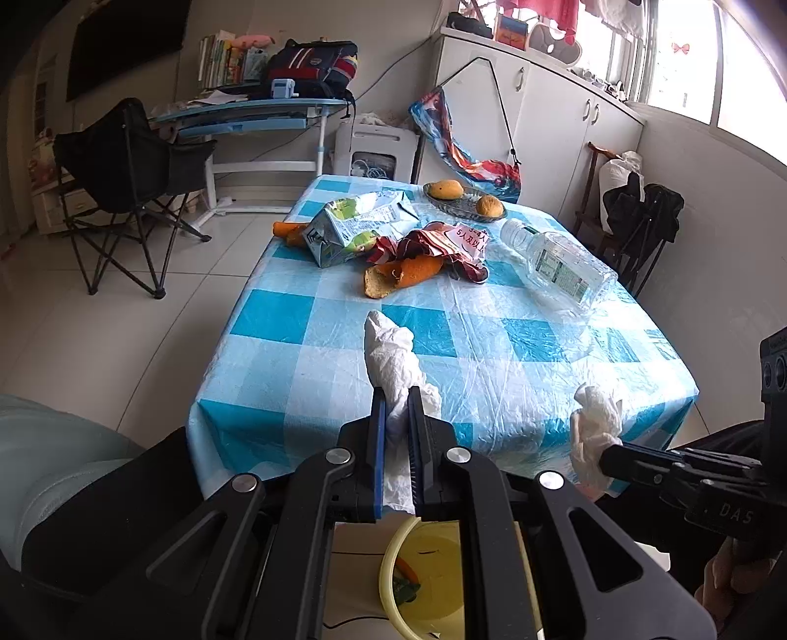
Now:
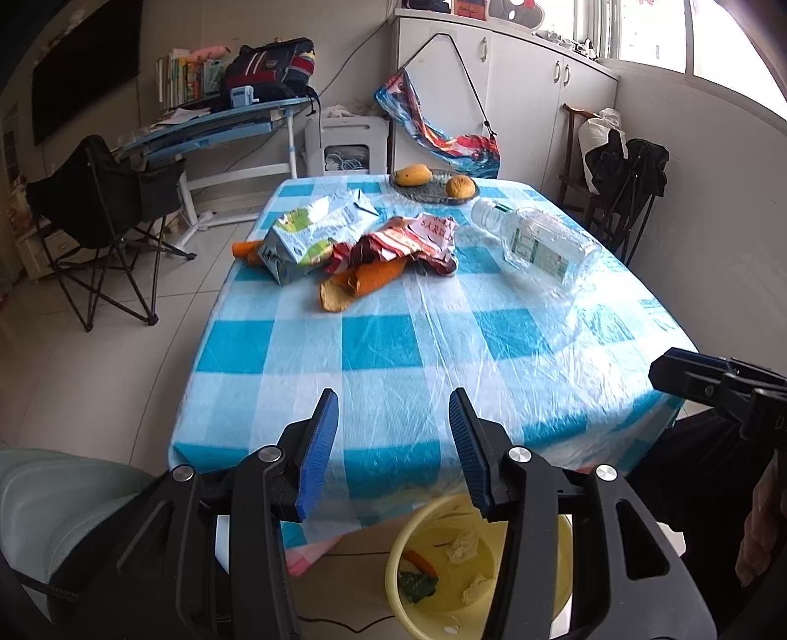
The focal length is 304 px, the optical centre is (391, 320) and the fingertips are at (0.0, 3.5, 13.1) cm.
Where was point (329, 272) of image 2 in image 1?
[370, 262]
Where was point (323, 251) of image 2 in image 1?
[367, 241]
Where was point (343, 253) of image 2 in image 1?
[386, 246]
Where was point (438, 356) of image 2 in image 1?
[470, 350]
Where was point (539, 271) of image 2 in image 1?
[559, 291]
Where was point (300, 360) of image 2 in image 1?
[340, 336]
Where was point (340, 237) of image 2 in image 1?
[383, 231]
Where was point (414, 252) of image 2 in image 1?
[455, 254]
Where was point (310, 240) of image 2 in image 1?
[356, 229]
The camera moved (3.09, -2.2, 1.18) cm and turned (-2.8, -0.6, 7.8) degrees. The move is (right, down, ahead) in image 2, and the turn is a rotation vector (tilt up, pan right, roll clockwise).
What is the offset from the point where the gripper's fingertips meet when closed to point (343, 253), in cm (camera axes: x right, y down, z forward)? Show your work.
Match in image 1: (386, 246)
Lens distortion: small
Corrected for the turn = (386, 246) rotated by (2.8, 0.6, -7.8) degrees = (378, 231)
Parallax in x = 378 - 343 = 35 px
Pixels from centre = 378 - 391 = -13 px
Depth = (focal length * move right - pixels from centre * move ahead) / parallax = (304 * 3.09 - (-13) * 1.18) / 35 = (939.36 - (-15.34)) / 35 = 954.7 / 35 = 27.3 cm
Right of the camera ~ -4.4 cm
Down from the camera ~ -6.2 cm
Offset = (right, down, depth) - fingertips = (-4.4, -6.2, 27.3) - (0.0, 3.5, 13.1) = (-4.4, -9.7, 14.2) cm
Between the fingers? no
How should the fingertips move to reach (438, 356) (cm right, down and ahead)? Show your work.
Match in image 1: (470, 350)
Lens distortion: small
Corrected for the turn = (470, 350) rotated by (2.8, 0.6, -7.8) degrees = (476, 324)
Parallax in x = 476 - 438 = 38 px
Pixels from centre = 476 - 391 = 85 px
Depth = (focal length * move right - pixels from centre * move ahead) / parallax = (304 * 3.09 - 85 * 1.18) / 38 = (939.36 - 100.3) / 38 = 839.06 / 38 = 22.1 cm
Right of the camera = (x - centre x) * depth / focal length = (438 - 391) * 22.1 / 304 = 3.4 cm
Down from the camera = (y - centre y) * depth / focal length = (356 - 320) * 22.1 / 304 = 2.6 cm
Offset = (right, down, depth) - fingertips = (3.4, 2.6, 22.1) - (0.0, 3.5, 13.1) = (3.4, -0.9, 9.0) cm
Between the fingers? no
